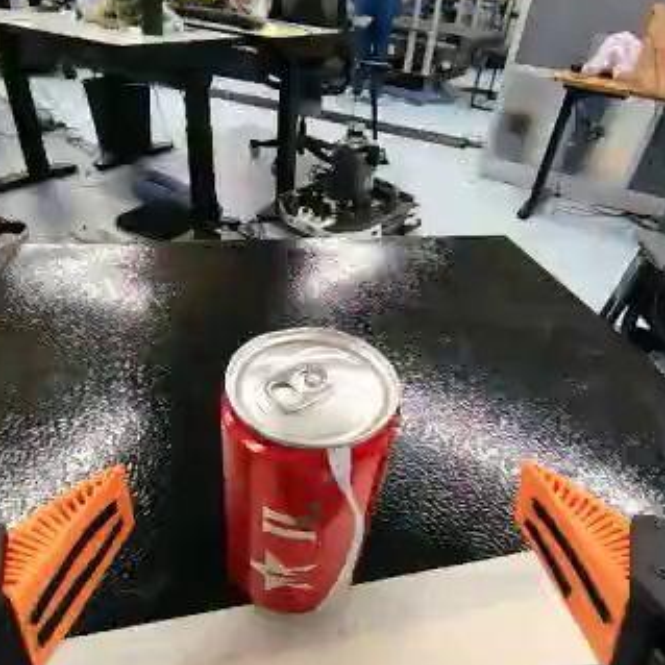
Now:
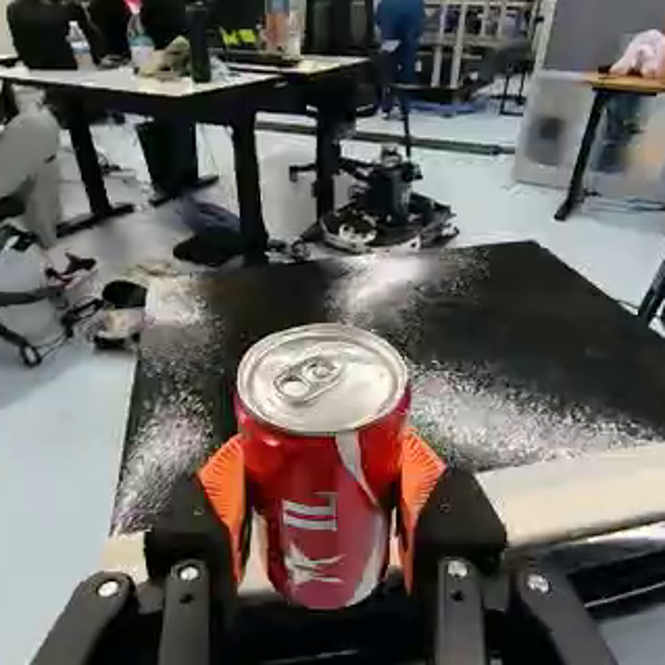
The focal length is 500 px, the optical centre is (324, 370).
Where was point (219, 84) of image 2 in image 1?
[172, 38]
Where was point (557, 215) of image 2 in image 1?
[520, 213]
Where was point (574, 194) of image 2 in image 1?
[538, 194]
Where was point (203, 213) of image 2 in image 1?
[151, 182]
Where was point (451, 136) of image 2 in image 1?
[419, 124]
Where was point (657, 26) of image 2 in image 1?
[631, 28]
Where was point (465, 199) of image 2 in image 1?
[430, 189]
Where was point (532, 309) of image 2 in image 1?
[501, 321]
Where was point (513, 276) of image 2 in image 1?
[480, 276]
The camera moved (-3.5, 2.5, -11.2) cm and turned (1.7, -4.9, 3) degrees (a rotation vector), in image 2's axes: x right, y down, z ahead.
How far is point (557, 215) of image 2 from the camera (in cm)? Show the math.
Same point in image 1: (520, 213)
Lens distortion: small
Corrected for the turn = (520, 213) rotated by (-1.7, 4.9, -3) degrees = (561, 212)
Parallax in x = 561 - 557 = 4 px, too small to triangulate
Depth by eye: about 292.6 cm
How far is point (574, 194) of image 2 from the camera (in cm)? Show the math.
Same point in image 1: (538, 194)
Lens distortion: small
Corrected for the turn = (538, 194) rotated by (-1.7, 4.9, -3) degrees = (578, 191)
Parallax in x = 578 - 574 = 4 px, too small to triangulate
Depth by eye: about 297.7 cm
